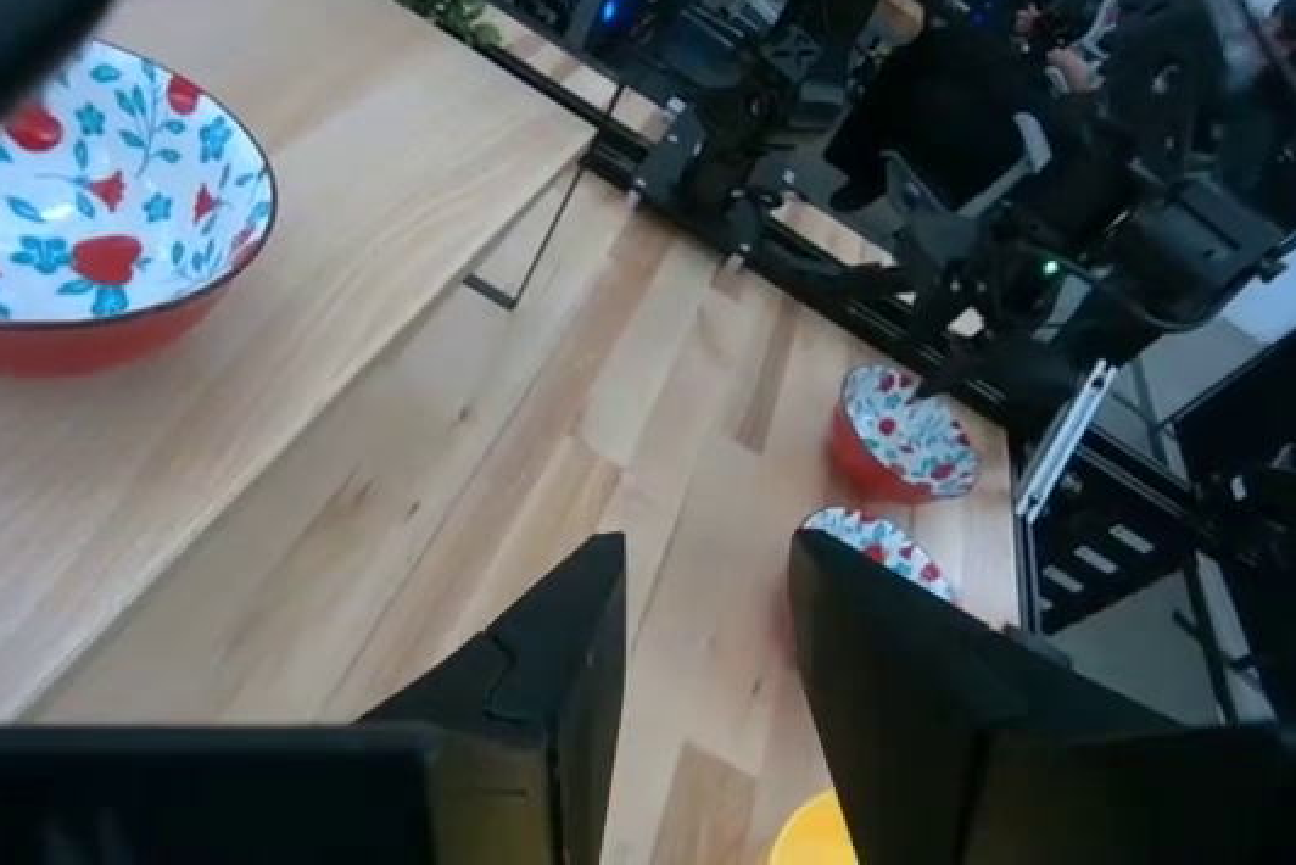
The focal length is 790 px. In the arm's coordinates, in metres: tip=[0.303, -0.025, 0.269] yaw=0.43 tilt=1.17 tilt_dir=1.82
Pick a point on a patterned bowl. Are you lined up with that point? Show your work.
Patterned bowl: at (57, 259)
Spot straight below the gripper: below the image
Offset right in the image ~ -0.158 m
Offset up in the image ~ 0.141 m
Image right, in the arm's axes = (cos(yaw), sin(yaw)) = (cos(0.43), sin(0.43)) = (0.909, 0.417)
Image up, in the arm's axes = (-sin(yaw), cos(yaw)) = (-0.417, 0.909)
Move = offset right * image right + offset up * image up = -0.158 * (0.909, 0.417) + 0.141 * (-0.417, 0.909) = (-0.202, 0.062) m
Target = tip + move = (0.303, -0.025) + (-0.202, 0.062) = (0.101, 0.037) m
Length of the move = sqrt((-0.202)**2 + 0.062**2) = 0.211 m
Lined up (within 0.02 m)? 0.211 >= 0.02, so no
